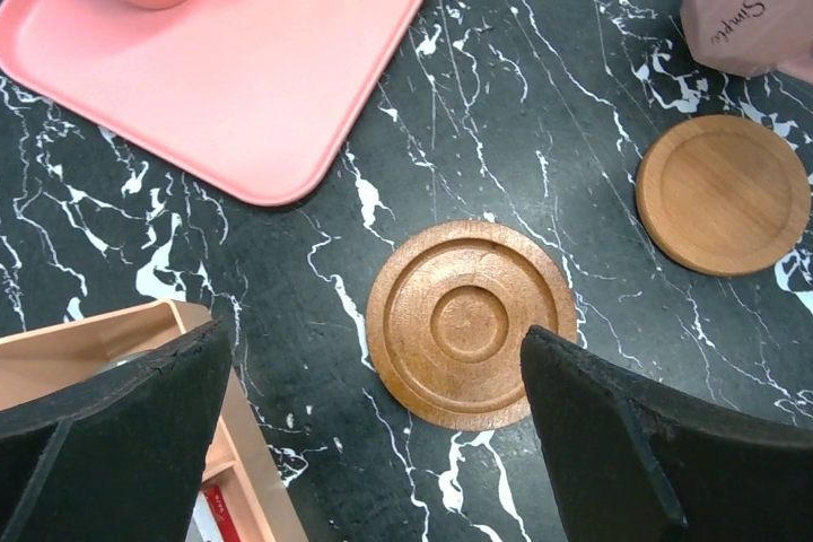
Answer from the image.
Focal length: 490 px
Operator: Looking at this photo directly, which side of the picture is the orange box at pixel <81, 349> on, left or right?
Robot: left
Operator: Sliding the orange box at pixel <81, 349> straight sideways out of the frame, which way is the longer trip, right or left?
Robot: right
